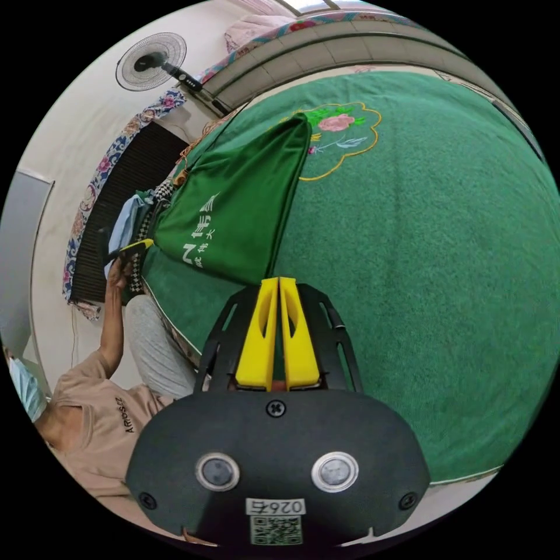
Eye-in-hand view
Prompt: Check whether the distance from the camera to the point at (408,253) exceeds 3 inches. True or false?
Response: True.

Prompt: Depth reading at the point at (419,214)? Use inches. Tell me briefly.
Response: The point at (419,214) sits about 5.5 inches away.

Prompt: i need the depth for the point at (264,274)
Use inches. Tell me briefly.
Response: The depth is 9.2 inches.

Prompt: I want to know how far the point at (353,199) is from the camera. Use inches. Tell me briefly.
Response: It's 7.4 inches away.

